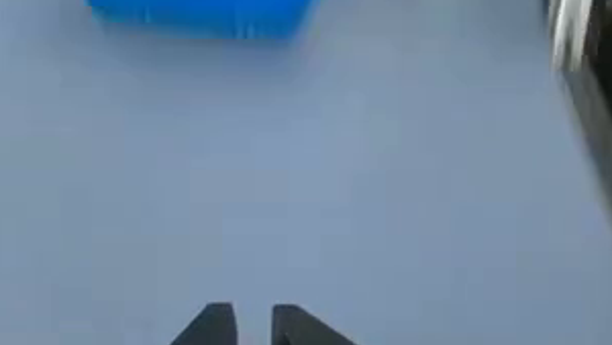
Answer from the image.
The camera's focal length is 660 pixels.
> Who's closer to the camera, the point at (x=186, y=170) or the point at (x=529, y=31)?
point at (x=186, y=170)
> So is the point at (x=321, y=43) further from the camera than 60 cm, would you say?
no
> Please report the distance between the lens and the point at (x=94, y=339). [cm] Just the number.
27.7
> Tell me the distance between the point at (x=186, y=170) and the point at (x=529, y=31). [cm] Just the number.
29.2
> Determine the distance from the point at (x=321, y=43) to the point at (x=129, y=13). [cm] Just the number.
12.7
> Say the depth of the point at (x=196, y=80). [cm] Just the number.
39.9
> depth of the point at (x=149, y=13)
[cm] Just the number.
40.6
